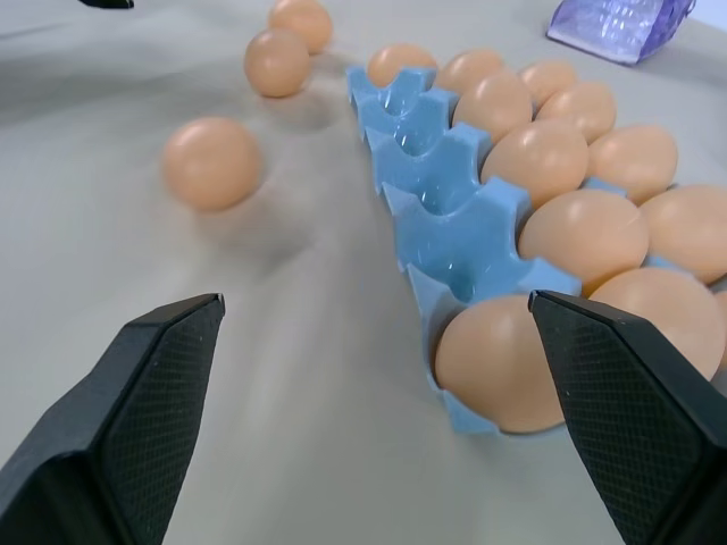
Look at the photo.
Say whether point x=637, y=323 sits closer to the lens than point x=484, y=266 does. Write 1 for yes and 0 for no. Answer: 1
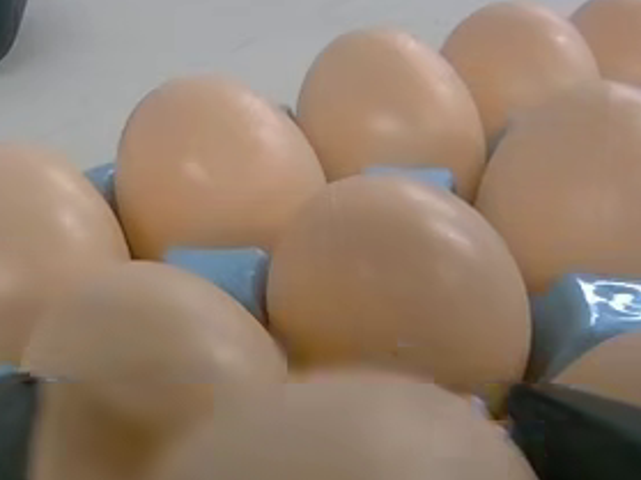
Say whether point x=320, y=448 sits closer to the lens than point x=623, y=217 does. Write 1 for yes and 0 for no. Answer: 1
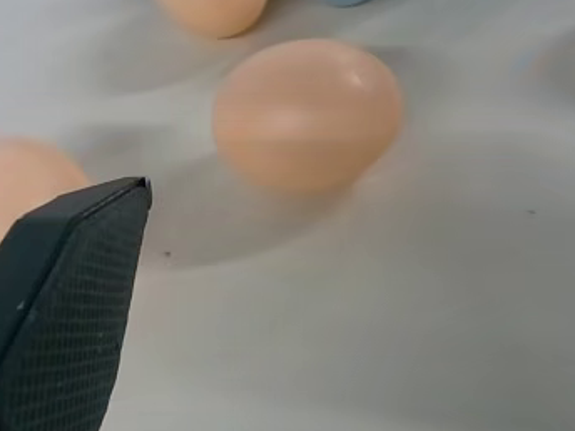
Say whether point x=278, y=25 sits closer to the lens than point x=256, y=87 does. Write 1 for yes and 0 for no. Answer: 0
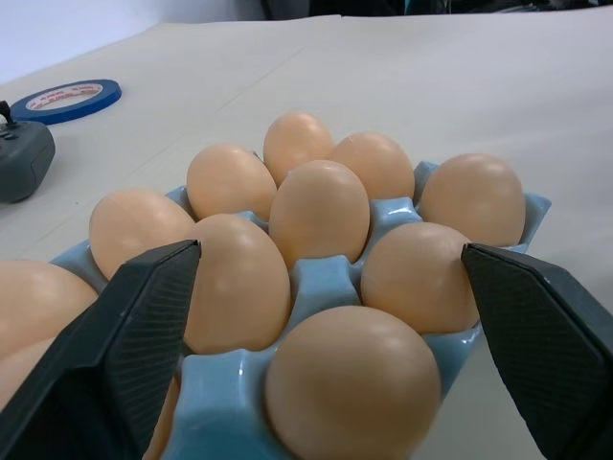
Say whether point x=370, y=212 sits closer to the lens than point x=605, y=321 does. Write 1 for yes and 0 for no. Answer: 0
